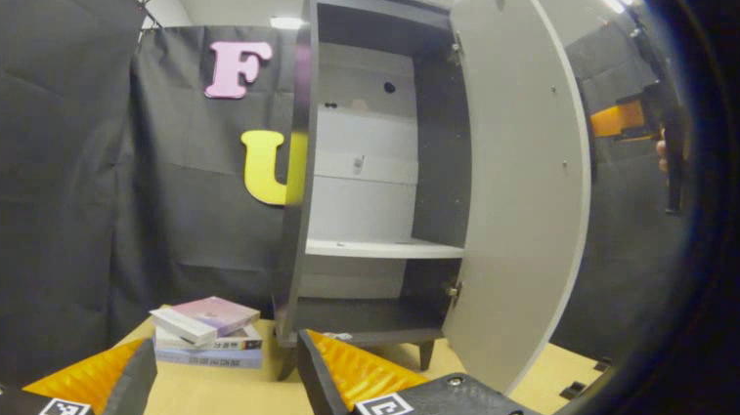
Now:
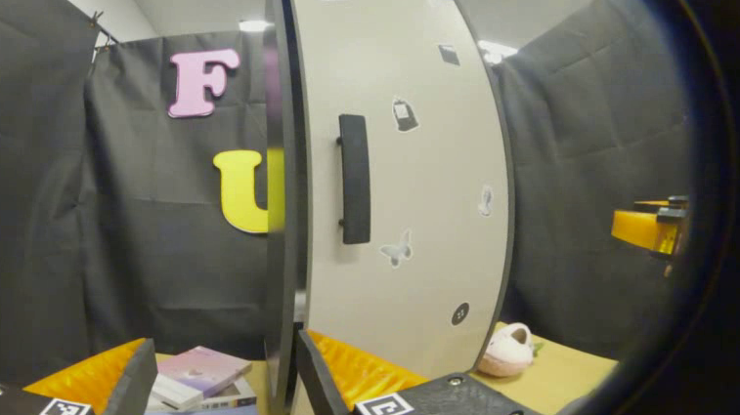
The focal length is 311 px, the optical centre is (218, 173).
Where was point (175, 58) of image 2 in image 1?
[214, 45]
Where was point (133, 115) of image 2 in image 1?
[173, 91]
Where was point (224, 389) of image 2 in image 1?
[234, 331]
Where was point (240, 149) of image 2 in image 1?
[266, 130]
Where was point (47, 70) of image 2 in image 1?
[100, 45]
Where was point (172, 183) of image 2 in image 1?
[202, 153]
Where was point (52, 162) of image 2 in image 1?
[98, 125]
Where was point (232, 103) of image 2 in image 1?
[262, 90]
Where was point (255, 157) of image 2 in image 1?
[279, 138]
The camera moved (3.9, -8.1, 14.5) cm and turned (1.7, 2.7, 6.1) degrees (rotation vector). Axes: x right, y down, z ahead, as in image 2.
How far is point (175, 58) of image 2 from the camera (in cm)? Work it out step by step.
In image 1: (214, 45)
Lens distortion: too large to triangulate
Depth ≈ 130.8 cm
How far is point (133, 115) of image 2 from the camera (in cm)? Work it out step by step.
In image 1: (173, 91)
Lens distortion: too large to triangulate
Depth ≈ 118.2 cm
